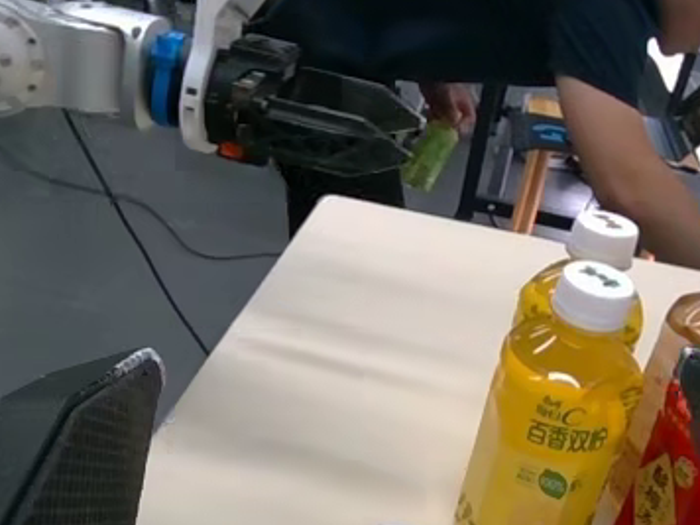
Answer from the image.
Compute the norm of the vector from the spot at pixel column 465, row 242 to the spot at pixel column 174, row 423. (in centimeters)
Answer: approx 34.0 cm
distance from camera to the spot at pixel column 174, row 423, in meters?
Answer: That's 0.430 m.
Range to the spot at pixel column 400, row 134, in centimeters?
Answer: 39.2 cm or so.
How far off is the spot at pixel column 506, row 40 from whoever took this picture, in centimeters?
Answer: Around 96.2 cm.
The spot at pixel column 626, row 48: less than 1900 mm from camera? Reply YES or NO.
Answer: YES
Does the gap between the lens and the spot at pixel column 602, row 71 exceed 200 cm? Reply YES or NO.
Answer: NO
